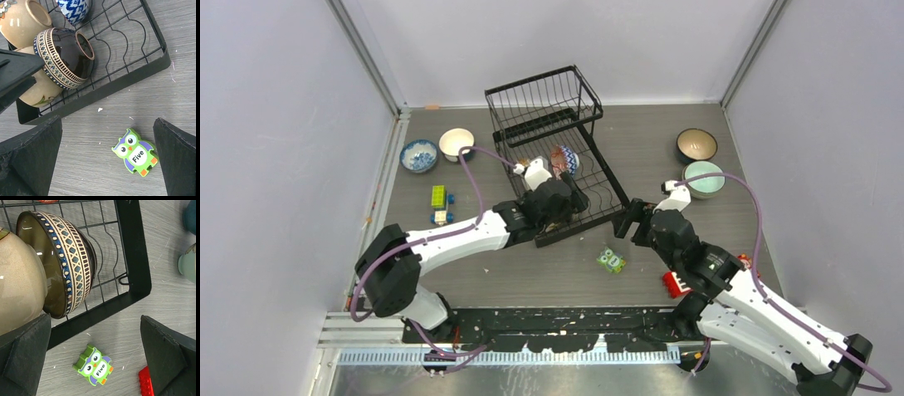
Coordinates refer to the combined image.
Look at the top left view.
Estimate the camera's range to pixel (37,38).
28.0 cm
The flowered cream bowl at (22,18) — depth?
33.6 cm
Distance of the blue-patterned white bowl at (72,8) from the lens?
31.2 cm
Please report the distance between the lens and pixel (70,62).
27.5 cm
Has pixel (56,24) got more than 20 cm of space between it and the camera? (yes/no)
yes
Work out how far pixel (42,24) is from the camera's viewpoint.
35.7 cm
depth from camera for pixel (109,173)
31.1 cm
